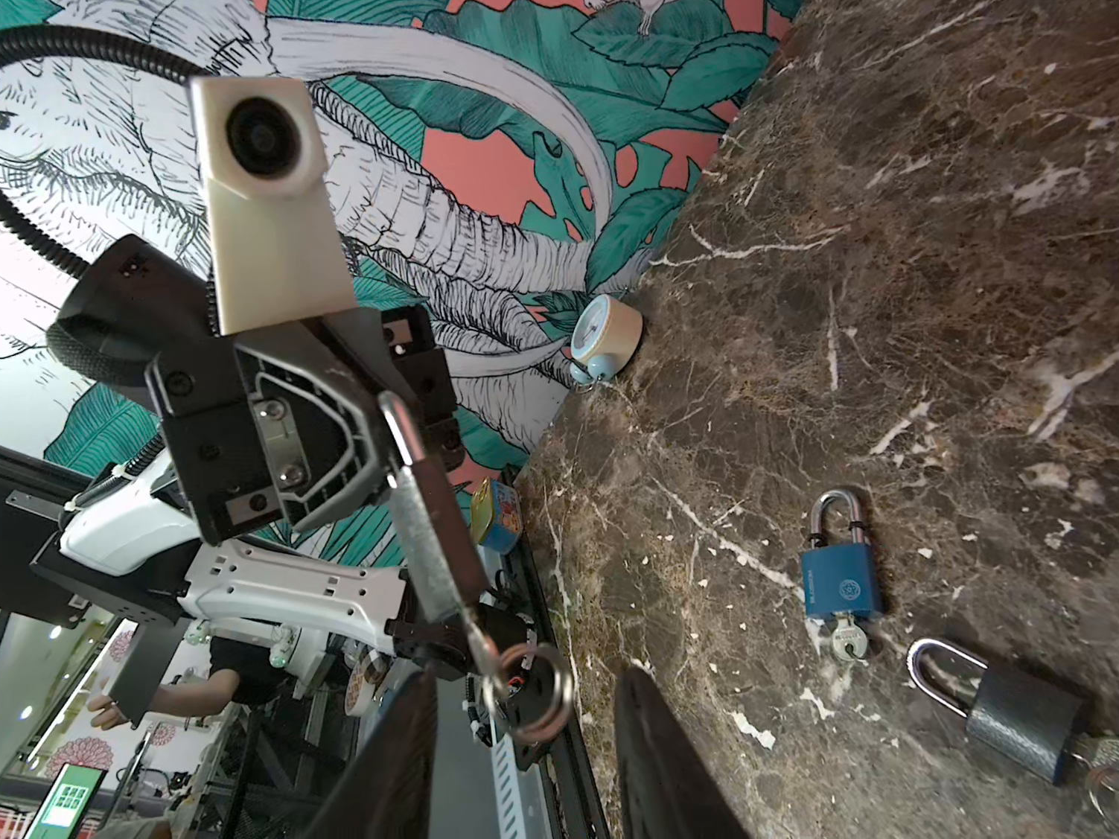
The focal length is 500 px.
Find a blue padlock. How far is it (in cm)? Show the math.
Position in the image: (841, 586)
Edges: (831, 490), (844, 614)
Span in pixels = √((844 − 831)² + (614 − 490)²) = 125 px
True span ≈ 7.1 cm
Distance from the camera = focal length × true span ÷ span in pixels = 500 × 7.1 ÷ 125 = 28.4 cm
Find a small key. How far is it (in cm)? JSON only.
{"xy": [1109, 753], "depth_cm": 18.0}
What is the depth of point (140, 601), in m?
0.42
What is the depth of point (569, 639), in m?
0.48
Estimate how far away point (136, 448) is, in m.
0.70
